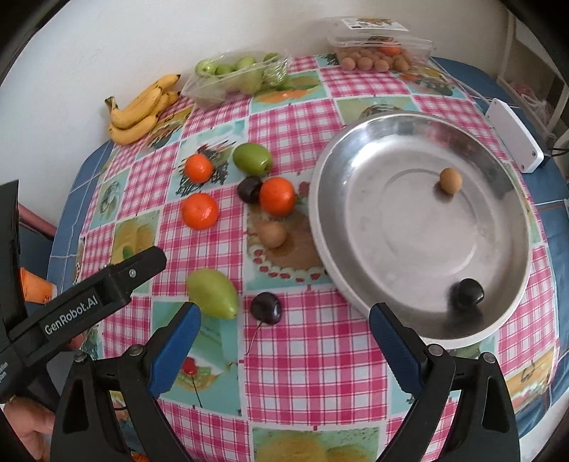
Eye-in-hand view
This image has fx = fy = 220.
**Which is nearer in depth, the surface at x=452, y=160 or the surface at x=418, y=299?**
the surface at x=418, y=299

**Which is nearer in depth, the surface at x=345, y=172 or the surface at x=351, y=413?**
the surface at x=351, y=413

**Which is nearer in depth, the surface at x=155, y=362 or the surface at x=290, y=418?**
the surface at x=155, y=362

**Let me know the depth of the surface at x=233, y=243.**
approx. 219 mm

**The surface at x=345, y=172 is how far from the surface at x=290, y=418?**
approx. 238 mm

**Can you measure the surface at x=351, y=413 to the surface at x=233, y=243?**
approx. 198 mm

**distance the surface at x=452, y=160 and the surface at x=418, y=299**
approx. 165 mm

